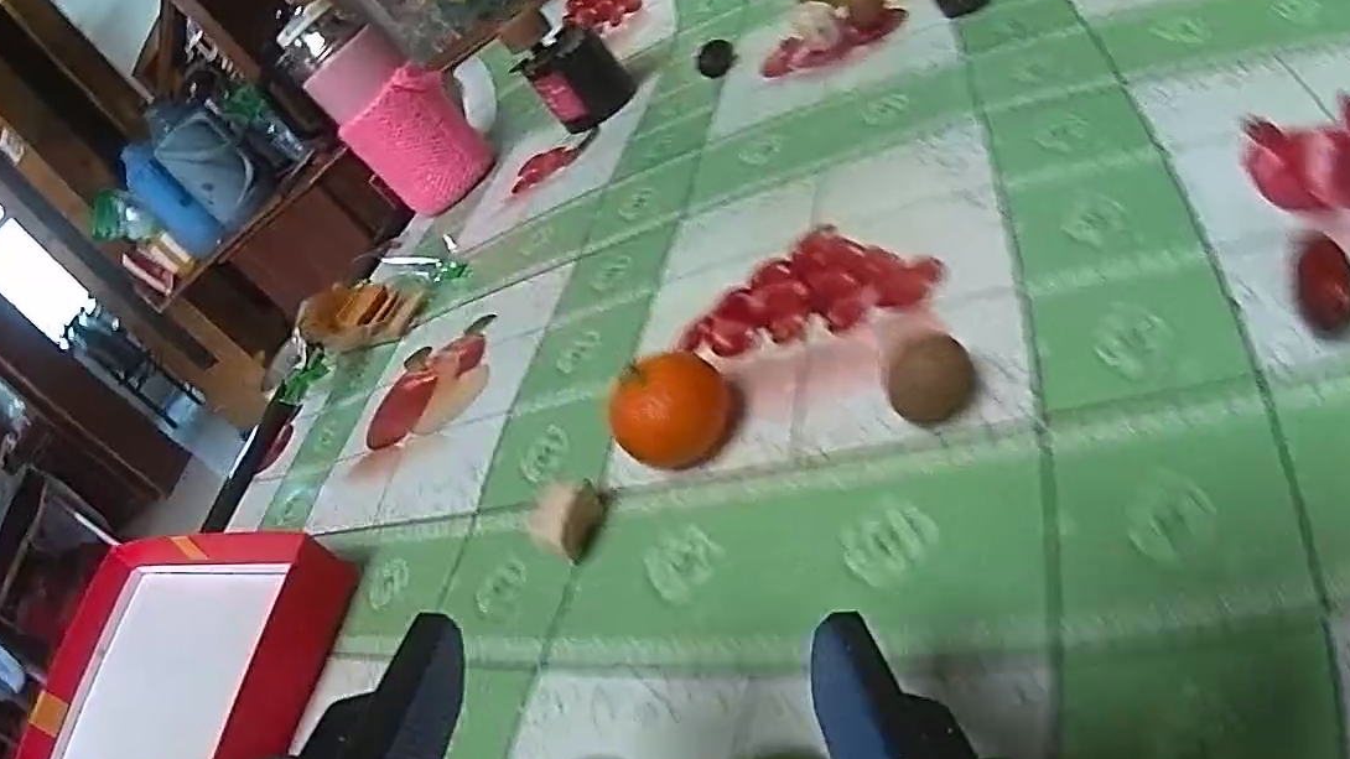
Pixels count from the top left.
Tell me which is wider in reality: the orange seen at (673, 409) or the round brown fruit seen at (927, 375).
The orange
Does the round brown fruit seen at (927, 375) have to shift right or left so it's in the horizontal middle of the photo?
Left
Horizontally in the photo, is the path from the orange seen at (673, 409) to the round brown fruit seen at (927, 375) to the right or to the left?
Right
